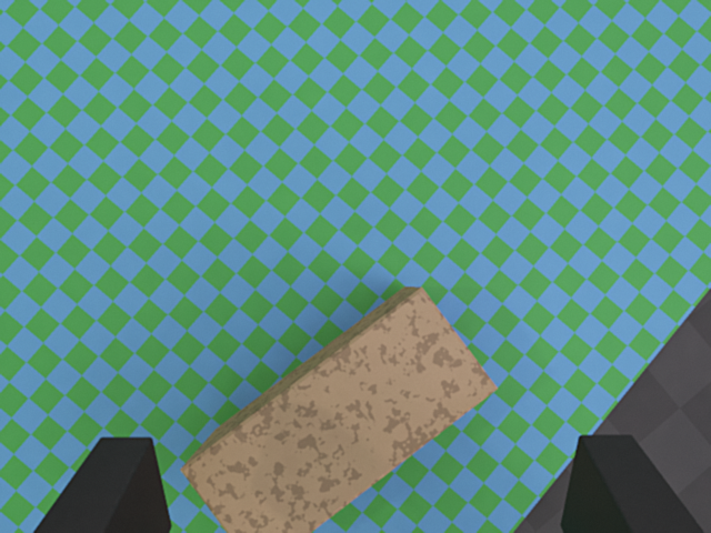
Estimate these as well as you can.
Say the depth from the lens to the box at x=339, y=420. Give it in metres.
about 0.130 metres
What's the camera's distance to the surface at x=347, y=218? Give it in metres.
about 0.170 metres
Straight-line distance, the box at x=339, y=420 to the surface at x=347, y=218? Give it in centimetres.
about 6.7 centimetres
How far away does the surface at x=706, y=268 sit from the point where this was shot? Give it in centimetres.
about 17.3 centimetres
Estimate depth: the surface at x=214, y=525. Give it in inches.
about 6.5 inches
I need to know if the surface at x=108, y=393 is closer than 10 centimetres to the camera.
no
